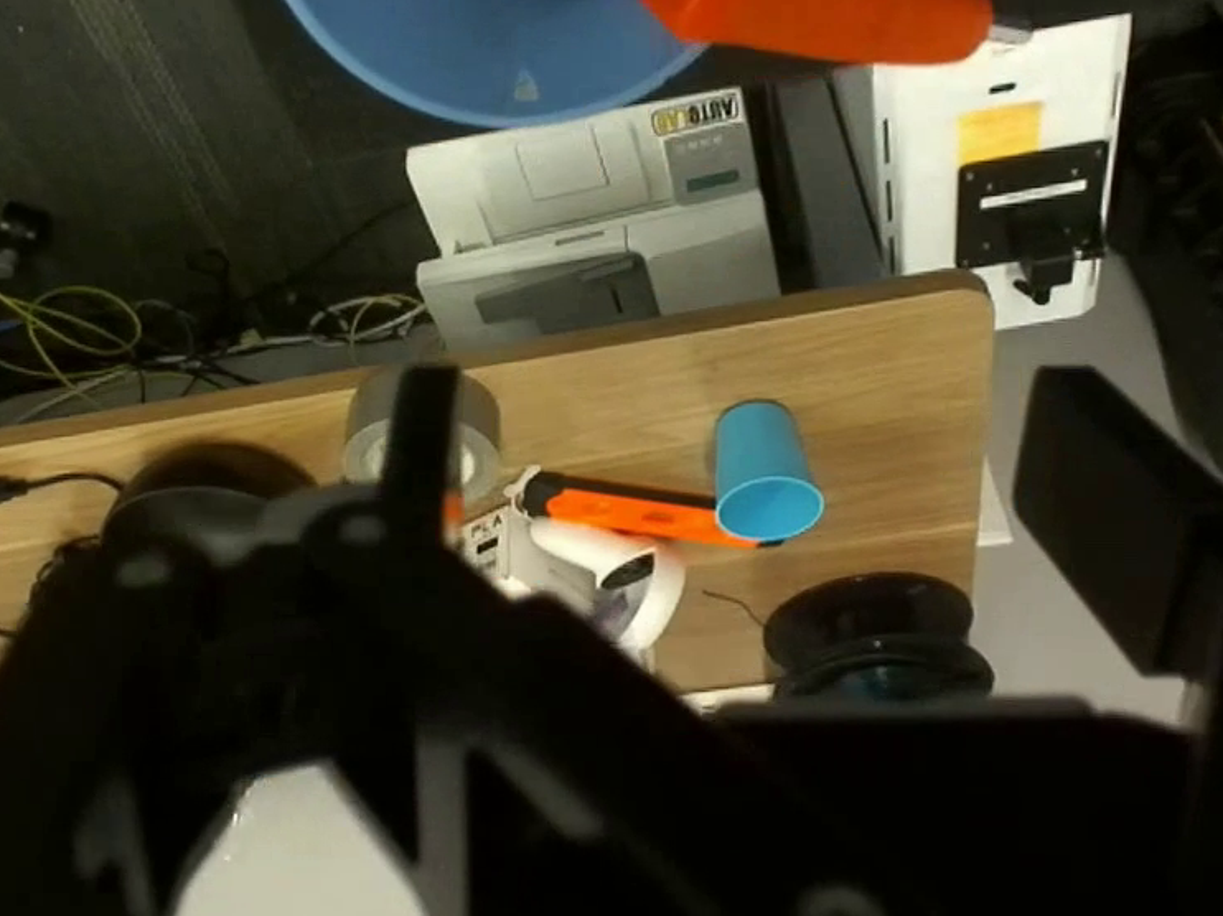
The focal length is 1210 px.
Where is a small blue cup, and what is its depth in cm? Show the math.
Location: (767, 488)
Endpoints: (765, 400), (771, 540)
Apparent size = √((771 - 765)² + (540 - 400)²) = 140 px
Actual size ≈ 9.7 cm
Distance = focal length · actual size / apparent size = 1210 · 9.7 / 140 = 83.8 cm
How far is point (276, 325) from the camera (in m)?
1.804
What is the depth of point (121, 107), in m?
1.549
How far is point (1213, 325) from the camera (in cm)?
122.5
